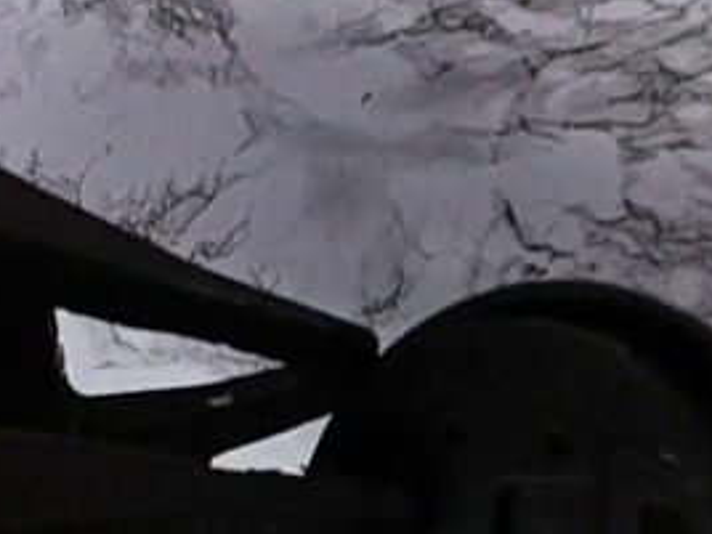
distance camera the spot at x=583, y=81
0.279 metres

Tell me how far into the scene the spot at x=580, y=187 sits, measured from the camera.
0.268 metres

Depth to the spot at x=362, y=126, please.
0.326 metres

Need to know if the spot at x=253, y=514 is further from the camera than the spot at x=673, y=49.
no

